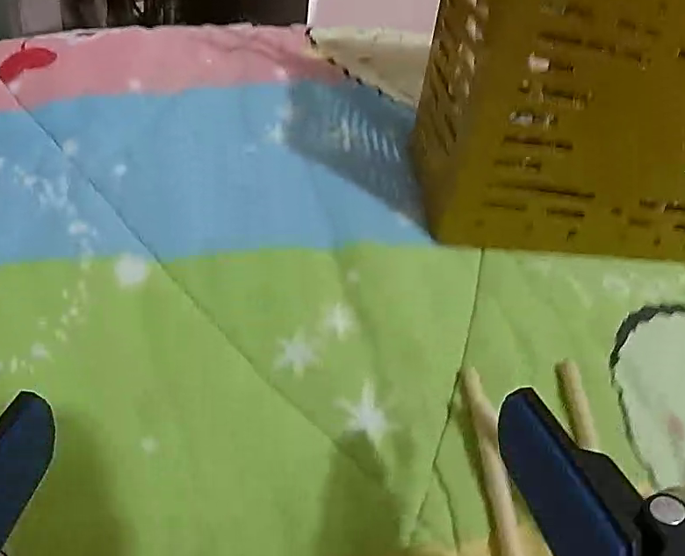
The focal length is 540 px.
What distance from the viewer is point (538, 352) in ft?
0.61

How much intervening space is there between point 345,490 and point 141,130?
0.19 m

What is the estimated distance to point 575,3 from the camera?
0.15 metres

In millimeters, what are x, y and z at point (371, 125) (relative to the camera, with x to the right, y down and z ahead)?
(16, -77, 268)

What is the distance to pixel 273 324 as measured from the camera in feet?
0.59

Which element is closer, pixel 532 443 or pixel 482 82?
pixel 532 443

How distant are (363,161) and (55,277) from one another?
143 millimetres

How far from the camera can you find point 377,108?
27.6 centimetres

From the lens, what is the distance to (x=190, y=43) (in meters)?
0.30

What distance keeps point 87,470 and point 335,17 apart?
1123mm

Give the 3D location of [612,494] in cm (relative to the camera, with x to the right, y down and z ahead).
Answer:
(4.6, 3.6, 7.7)

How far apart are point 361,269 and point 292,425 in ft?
0.23

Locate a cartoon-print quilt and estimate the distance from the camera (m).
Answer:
[184, 177], 0.221 m

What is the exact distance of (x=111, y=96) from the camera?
0.25m

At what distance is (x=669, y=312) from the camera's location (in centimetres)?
20.9

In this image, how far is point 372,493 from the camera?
147mm

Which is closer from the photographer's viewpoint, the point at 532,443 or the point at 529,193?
the point at 532,443

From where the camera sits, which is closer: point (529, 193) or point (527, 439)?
point (527, 439)
